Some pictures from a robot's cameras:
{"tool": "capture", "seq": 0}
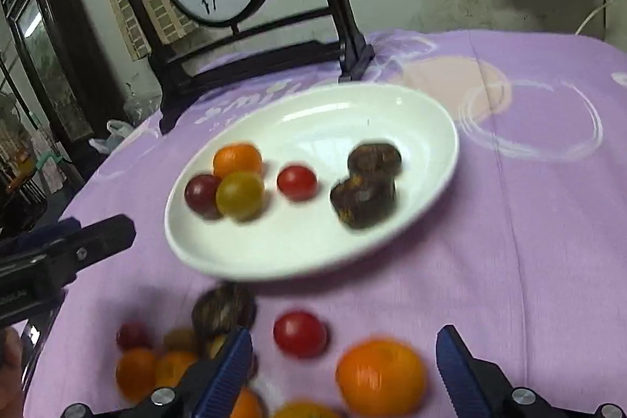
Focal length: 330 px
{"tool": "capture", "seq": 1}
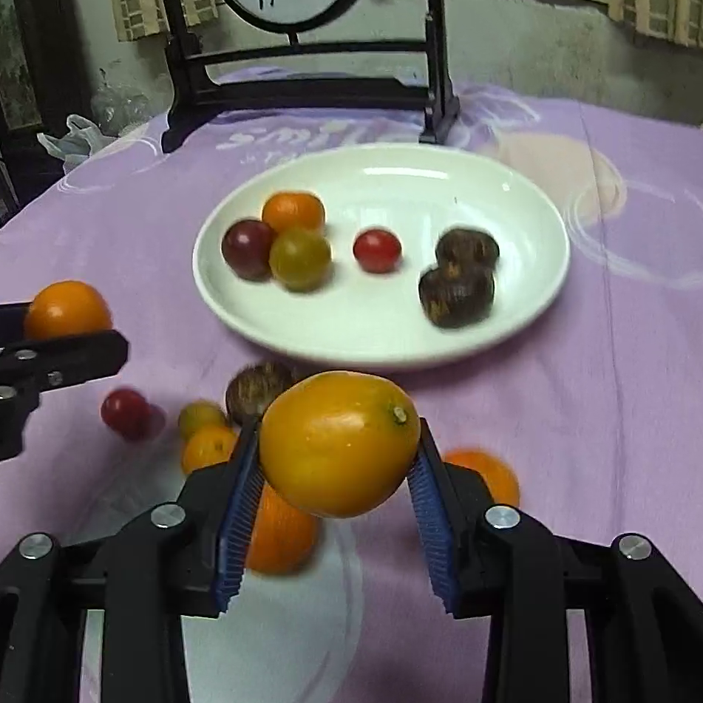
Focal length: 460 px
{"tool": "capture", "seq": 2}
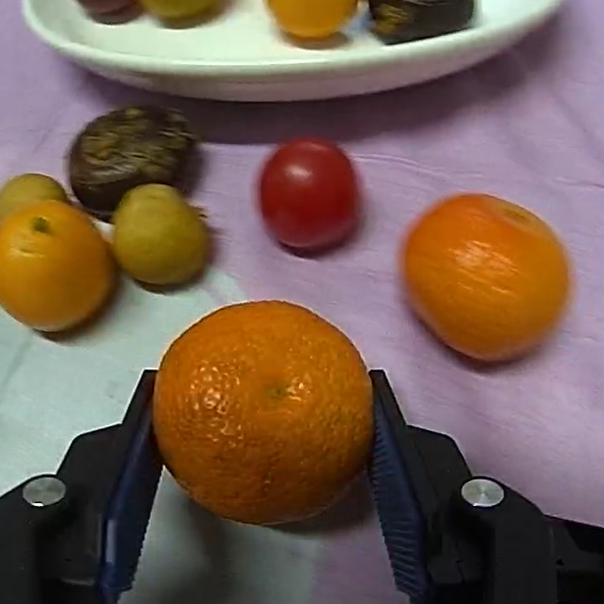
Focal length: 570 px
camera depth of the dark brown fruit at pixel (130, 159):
163 millimeters
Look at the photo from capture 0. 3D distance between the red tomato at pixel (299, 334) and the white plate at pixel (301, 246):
77 millimeters
